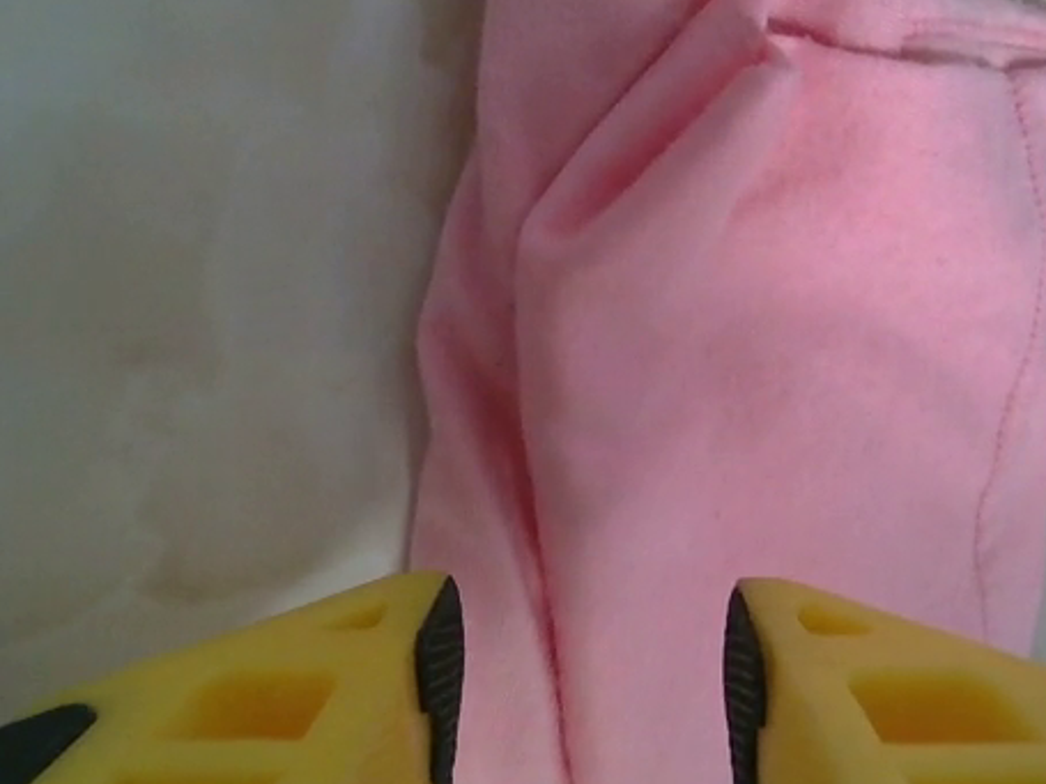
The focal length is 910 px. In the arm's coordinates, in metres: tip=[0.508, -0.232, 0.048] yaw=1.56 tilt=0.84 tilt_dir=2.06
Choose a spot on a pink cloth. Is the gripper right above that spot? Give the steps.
Pink cloth: at (787, 304)
Where the gripper would land: (487, 568)
Gap right in the picture ≈ 0.035 m
Gap up in the picture ≈ 0.030 m
Picture right, in the arm's axes = (cos(yaw), sin(yaw)) = (cos(1.56), sin(1.56)) = (0.011, 1.000)
Picture up, in the arm's axes = (-sin(yaw), cos(yaw)) = (-1.000, 0.011)
Move = gap right × picture right + gap up × picture up = 0.035 × (0.011, 1.000) + 0.030 × (-1.000, 0.011) = (-0.030, 0.035) m
New position = tip + move = (0.508, -0.232) + (-0.030, 0.035) = (0.478, -0.197) m
Length of the move = √((-0.030)² + 0.035²) = 0.046 m
Lined up (within 0.02 m)? 0.046 ≥ 0.02, so no
